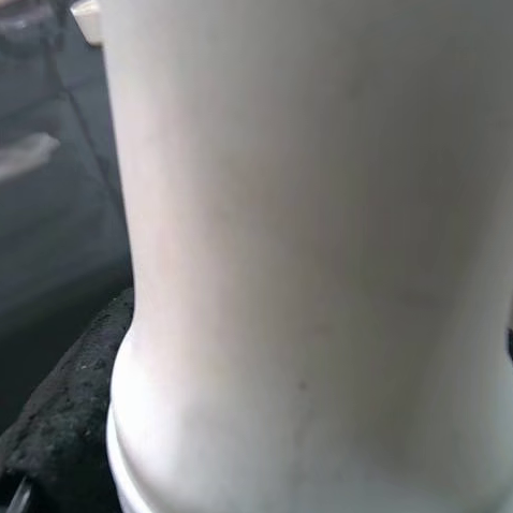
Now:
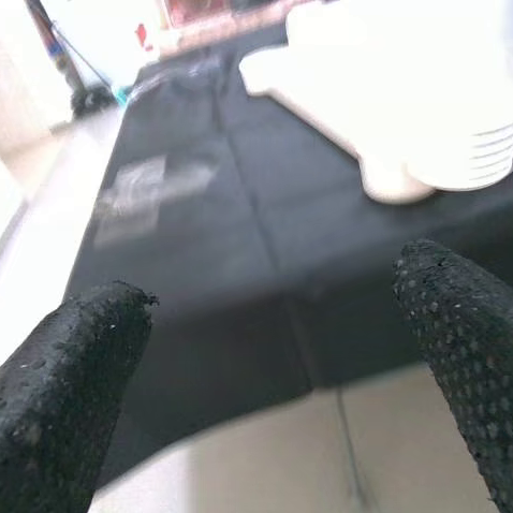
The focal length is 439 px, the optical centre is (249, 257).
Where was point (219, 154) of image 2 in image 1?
[60, 118]
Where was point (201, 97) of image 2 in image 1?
[33, 52]
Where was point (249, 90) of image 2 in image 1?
[89, 38]
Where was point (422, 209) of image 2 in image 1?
hidden
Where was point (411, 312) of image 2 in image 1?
on the gripper
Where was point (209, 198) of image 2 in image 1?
[52, 171]
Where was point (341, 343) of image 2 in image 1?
hidden
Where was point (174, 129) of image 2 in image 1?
[4, 94]
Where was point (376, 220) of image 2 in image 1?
hidden
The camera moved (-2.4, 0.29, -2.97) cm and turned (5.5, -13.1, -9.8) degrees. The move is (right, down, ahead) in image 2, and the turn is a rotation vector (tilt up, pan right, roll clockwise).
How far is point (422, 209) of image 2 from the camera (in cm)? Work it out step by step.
Match in image 1: hidden, so can't triangulate
Estimated depth: about 29.3 cm
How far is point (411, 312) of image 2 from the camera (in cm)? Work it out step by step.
Match in image 1: it moves with the camera, so can't triangulate
Estimated depth: about 9.4 cm
